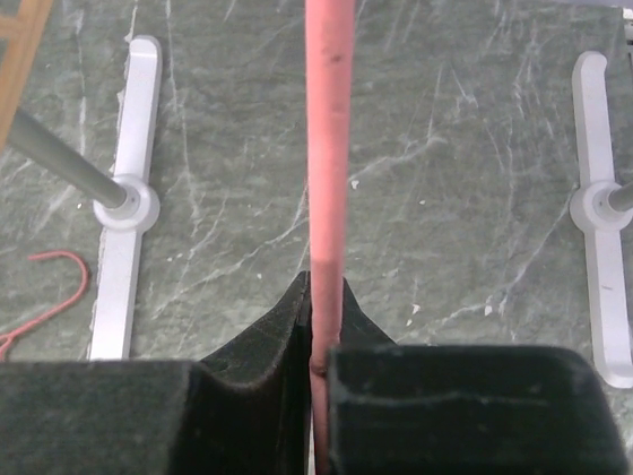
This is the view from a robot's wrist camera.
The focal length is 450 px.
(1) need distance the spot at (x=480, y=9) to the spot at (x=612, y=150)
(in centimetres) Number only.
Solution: 23.1
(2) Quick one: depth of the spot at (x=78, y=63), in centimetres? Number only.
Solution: 50.1
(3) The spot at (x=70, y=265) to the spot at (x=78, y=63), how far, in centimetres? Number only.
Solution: 22.6
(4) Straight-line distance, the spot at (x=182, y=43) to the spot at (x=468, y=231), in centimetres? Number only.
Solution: 38.6
